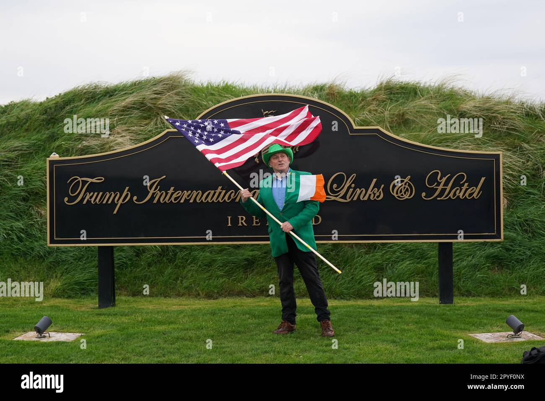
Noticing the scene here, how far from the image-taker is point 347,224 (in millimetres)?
8352

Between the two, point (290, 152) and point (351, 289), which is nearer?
point (290, 152)

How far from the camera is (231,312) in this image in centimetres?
766

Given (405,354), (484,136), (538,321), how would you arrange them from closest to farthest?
1. (405,354)
2. (538,321)
3. (484,136)

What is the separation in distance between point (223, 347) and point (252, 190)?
3.10 metres

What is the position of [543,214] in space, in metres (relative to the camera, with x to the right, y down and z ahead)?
(5.14, 0.27, 10.58)

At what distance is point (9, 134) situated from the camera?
43.0ft

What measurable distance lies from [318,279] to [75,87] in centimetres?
1027

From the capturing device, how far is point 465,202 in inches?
326

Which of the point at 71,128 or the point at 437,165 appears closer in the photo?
the point at 437,165

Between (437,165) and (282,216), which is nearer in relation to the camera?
(282,216)

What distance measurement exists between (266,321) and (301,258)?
4.37 ft

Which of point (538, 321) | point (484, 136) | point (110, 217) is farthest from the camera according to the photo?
point (484, 136)

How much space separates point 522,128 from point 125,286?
8.92 metres

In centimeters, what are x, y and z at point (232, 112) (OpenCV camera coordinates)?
(-61, -136, 862)

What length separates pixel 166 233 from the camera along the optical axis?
330 inches

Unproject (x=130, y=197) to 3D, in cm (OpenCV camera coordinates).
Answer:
(-214, -5, 840)

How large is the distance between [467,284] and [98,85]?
9901 mm

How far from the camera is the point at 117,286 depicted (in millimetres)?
9812

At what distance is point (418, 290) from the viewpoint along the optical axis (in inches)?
368

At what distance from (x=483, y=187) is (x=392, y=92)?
571 cm

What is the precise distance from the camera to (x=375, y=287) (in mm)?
9398

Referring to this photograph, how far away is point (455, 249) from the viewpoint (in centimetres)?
1011
